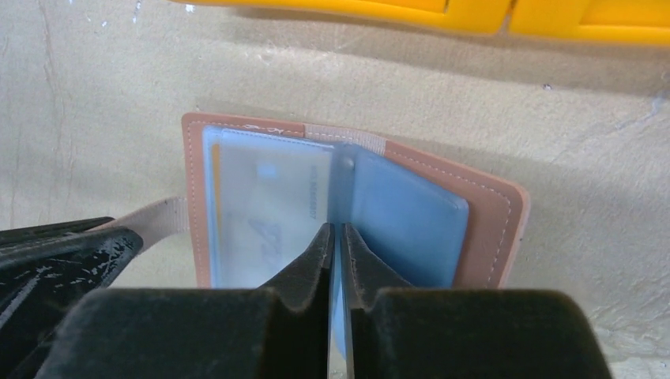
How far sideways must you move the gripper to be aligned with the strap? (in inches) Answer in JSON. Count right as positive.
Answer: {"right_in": -3.4}
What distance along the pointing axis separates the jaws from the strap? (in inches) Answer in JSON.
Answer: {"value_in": 0.4}
